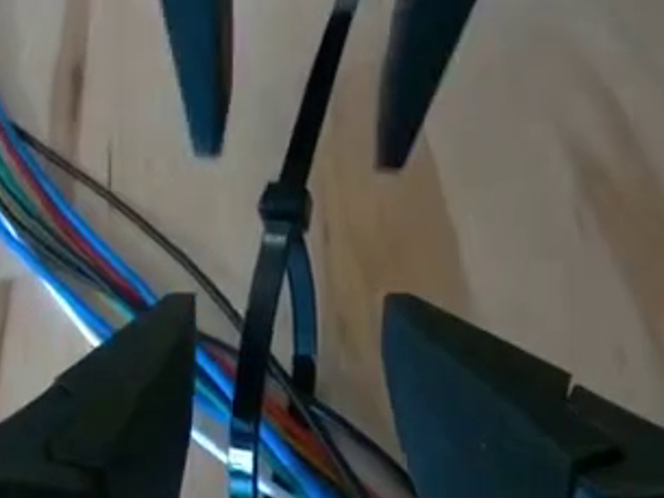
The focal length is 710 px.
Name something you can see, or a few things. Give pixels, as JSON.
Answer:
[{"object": "black zip tie", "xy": [268, 320]}, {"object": "cables", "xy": [9, 190]}]

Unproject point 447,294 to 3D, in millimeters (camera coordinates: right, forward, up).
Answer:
(23, 153, -9)

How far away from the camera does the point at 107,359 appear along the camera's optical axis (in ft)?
0.254

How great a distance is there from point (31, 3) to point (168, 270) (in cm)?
12.6

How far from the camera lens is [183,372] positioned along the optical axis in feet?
0.286

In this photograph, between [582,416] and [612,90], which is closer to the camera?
[582,416]

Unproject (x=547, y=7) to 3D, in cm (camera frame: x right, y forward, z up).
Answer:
(5.6, 19.2, 6.4)

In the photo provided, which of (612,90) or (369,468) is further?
(612,90)

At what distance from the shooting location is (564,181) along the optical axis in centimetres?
16.4

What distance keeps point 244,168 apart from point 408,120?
0.067 metres

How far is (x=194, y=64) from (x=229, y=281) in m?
0.060

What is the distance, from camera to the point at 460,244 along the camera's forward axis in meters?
0.159

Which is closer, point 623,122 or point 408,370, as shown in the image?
point 408,370

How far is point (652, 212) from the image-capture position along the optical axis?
15.8 cm

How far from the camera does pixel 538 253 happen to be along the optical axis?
0.156m

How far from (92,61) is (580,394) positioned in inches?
6.95

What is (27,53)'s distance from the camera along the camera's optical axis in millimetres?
212

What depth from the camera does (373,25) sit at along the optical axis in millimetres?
197
